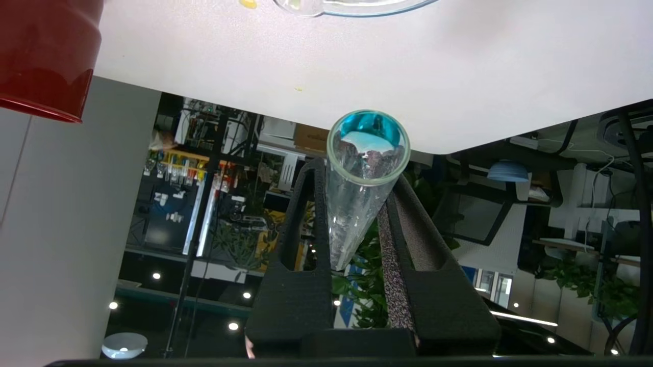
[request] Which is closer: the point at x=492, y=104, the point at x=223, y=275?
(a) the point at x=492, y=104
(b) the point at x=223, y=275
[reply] (a) the point at x=492, y=104
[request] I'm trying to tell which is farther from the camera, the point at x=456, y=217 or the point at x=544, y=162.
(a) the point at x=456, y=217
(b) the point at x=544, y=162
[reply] (a) the point at x=456, y=217
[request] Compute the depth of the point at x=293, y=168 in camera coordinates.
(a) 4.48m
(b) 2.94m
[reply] (b) 2.94m
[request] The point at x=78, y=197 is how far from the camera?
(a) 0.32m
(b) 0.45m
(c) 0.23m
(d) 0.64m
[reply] (d) 0.64m
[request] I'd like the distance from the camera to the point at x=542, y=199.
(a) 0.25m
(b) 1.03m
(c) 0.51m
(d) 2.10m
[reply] (d) 2.10m
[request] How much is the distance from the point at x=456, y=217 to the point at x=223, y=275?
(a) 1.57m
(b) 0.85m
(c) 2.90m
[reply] (c) 2.90m
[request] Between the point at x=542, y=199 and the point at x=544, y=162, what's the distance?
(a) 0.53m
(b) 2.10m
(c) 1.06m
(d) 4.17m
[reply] (a) 0.53m
